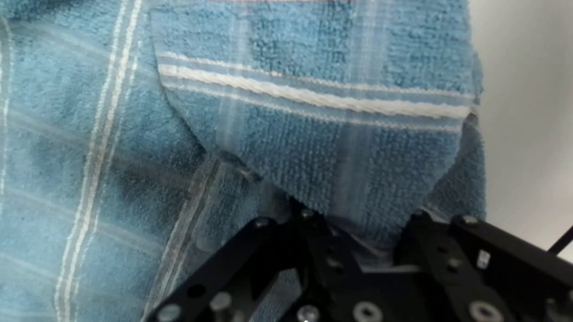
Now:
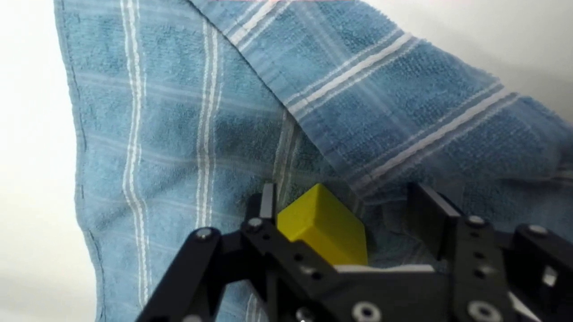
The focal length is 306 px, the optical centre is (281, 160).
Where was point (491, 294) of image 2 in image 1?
on the gripper
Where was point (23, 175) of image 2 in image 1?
out of view
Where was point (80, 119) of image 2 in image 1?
out of view
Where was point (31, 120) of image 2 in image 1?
out of view
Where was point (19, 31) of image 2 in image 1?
out of view
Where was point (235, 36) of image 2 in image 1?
out of view
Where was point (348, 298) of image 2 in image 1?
on the gripper
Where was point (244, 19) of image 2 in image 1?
out of view
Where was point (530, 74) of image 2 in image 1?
out of view
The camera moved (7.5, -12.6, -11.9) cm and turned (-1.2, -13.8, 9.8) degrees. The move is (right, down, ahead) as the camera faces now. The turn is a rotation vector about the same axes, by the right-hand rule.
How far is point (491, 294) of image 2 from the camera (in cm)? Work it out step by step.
Same point in image 1: it moves with the camera, so can't triangulate
Depth ≈ 7.5 cm
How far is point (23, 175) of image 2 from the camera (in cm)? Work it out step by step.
Same point in image 1: out of view, so can't triangulate
Depth ≈ 28.5 cm
